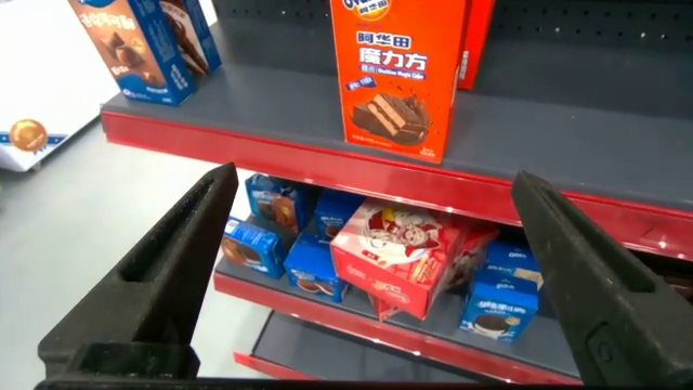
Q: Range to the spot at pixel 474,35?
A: 14.8 in or so.
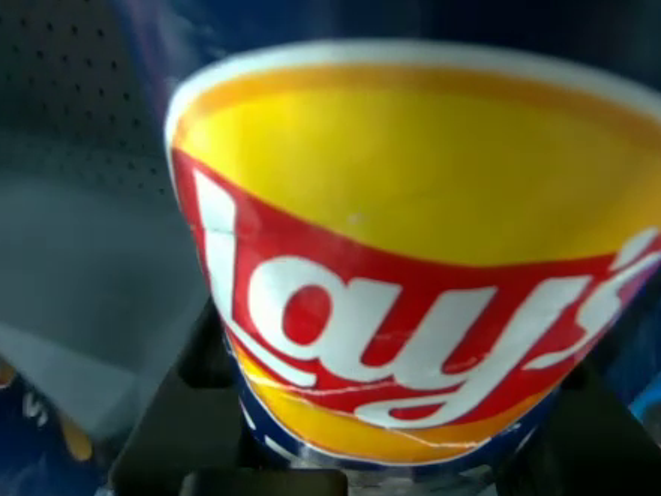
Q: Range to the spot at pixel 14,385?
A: 7.8 in or so.
